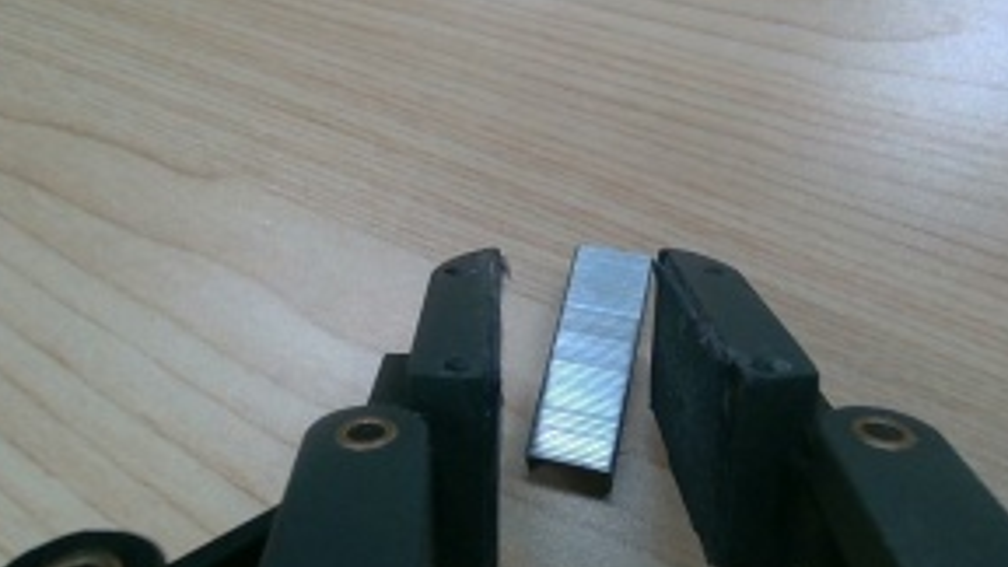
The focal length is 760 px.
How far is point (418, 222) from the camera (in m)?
0.139
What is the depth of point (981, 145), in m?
0.138
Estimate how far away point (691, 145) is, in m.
0.143
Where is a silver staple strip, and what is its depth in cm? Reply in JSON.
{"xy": [589, 365], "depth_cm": 11.4}
